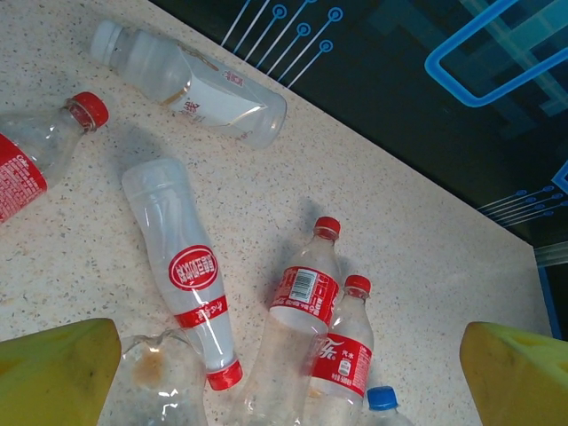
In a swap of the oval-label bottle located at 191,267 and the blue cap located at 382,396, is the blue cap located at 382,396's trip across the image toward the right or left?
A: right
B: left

B

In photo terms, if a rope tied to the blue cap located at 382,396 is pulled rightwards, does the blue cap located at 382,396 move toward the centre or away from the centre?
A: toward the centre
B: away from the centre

B

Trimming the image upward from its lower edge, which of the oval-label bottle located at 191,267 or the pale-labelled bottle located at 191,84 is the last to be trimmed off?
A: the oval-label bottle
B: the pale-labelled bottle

B

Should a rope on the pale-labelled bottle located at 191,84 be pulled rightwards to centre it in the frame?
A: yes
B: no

A

